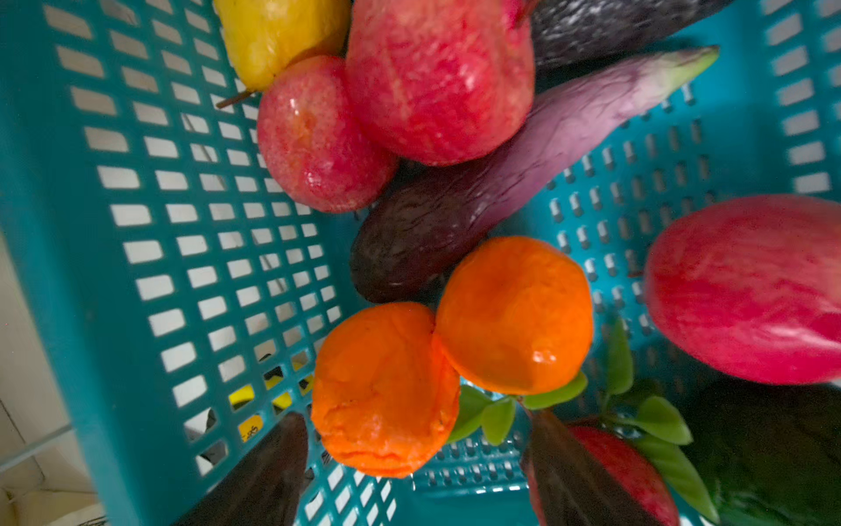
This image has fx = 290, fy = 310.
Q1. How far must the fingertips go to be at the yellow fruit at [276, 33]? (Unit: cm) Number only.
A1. 14.4

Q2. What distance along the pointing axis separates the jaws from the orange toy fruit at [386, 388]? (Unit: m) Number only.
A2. 0.011

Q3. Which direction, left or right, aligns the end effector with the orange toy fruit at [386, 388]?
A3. left

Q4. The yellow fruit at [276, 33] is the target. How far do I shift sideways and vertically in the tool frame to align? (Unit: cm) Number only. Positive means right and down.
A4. (-5.3, -11.0)

